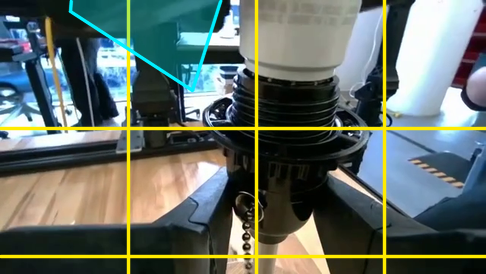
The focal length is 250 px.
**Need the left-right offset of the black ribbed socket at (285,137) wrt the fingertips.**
0.2 cm to the right.

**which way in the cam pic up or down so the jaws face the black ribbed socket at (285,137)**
Up.

